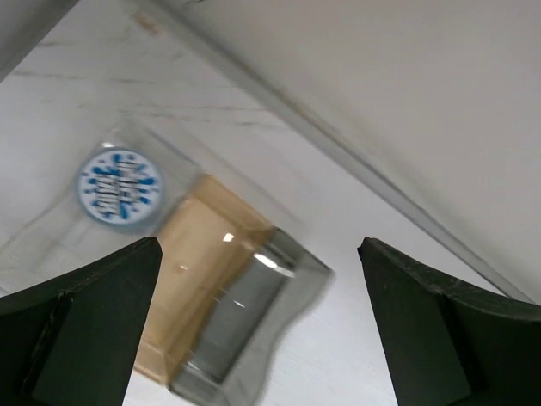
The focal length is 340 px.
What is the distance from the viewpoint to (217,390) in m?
0.338

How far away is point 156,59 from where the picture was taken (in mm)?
349

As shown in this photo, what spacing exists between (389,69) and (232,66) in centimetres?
17.9

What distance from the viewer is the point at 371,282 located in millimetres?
138

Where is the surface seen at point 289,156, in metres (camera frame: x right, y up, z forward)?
(0.022, 0.053, 0.389)

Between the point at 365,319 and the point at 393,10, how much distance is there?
1.065ft

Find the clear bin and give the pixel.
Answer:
(47, 232)

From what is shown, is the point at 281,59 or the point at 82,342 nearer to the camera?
the point at 82,342

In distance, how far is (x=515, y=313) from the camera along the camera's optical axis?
66 millimetres

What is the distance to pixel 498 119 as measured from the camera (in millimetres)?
266

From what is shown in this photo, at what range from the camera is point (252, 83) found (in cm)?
38.8

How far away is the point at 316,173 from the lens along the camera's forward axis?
1.308 feet

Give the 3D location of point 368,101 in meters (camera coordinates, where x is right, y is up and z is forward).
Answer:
(0.098, 0.101, 0.336)

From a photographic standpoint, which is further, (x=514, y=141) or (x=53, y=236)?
(x=53, y=236)

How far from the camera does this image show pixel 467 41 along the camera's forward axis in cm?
22.8

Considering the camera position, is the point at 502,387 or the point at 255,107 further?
the point at 255,107

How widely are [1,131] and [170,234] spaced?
17.3cm

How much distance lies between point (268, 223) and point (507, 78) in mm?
243
